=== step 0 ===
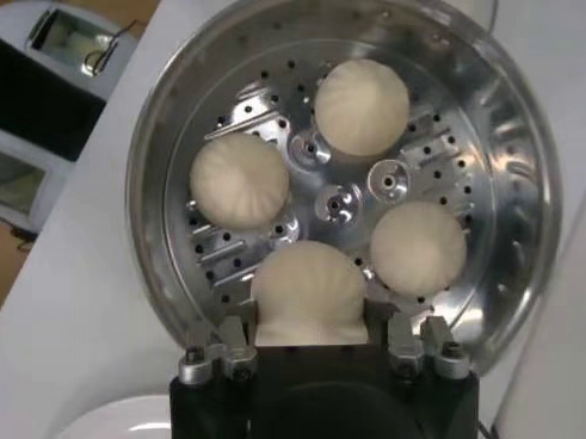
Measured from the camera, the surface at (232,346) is sixteen centimetres away.
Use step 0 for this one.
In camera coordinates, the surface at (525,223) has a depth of twenty-nine centimetres.
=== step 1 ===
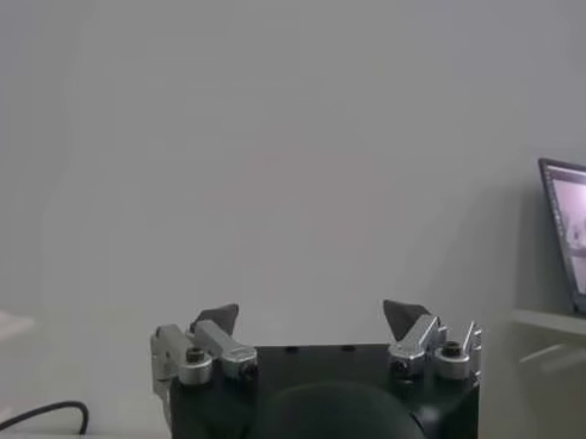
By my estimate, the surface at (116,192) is fifty-eight centimetres from the camera.
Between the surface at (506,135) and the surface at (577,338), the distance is thirty-seven centimetres.
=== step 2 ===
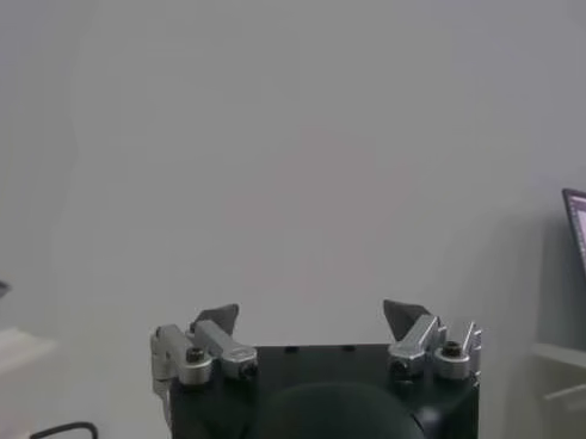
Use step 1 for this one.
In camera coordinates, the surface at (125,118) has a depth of fifty-nine centimetres.
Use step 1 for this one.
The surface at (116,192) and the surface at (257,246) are twenty-two centimetres apart.
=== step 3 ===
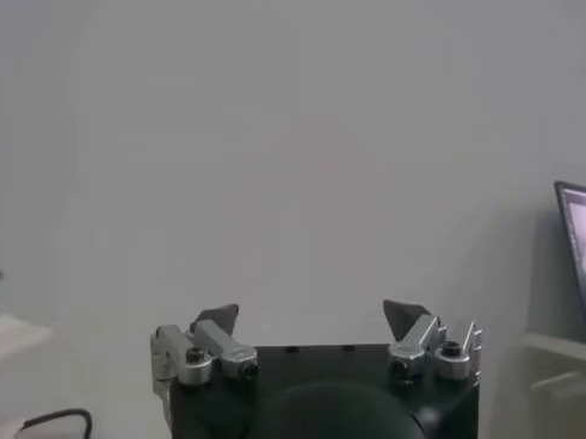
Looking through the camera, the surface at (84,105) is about fifty-eight centimetres away.
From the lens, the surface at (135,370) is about fifty-five centimetres away.
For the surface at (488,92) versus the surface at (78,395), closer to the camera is the surface at (78,395).
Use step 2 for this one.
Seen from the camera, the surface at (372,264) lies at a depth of sixty-four centimetres.
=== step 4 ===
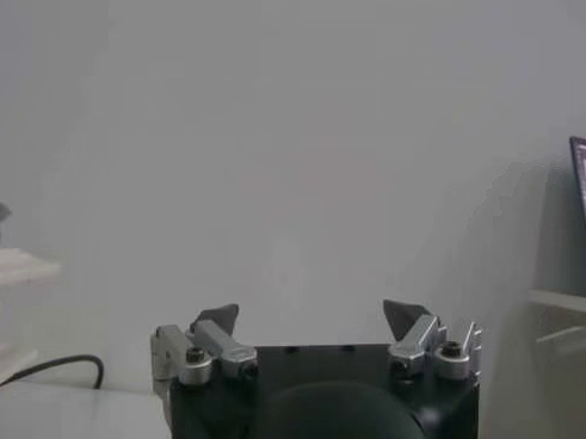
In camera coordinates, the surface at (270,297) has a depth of sixty centimetres.
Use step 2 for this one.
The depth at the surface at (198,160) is sixty-one centimetres.
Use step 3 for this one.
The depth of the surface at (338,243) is sixty-four centimetres.
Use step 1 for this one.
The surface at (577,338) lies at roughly fifty-four centimetres from the camera.
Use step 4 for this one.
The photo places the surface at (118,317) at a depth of fifty-five centimetres.
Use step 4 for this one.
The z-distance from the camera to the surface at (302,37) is sixty-two centimetres.
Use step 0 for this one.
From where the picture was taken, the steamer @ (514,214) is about thirty-one centimetres away.
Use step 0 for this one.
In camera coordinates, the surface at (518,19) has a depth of fifty-one centimetres.
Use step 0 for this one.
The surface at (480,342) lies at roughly twenty-seven centimetres from the camera.
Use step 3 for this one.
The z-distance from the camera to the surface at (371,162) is sixty-six centimetres.
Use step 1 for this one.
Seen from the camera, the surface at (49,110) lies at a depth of fifty-eight centimetres.
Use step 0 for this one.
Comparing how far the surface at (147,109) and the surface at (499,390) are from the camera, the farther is the surface at (499,390).
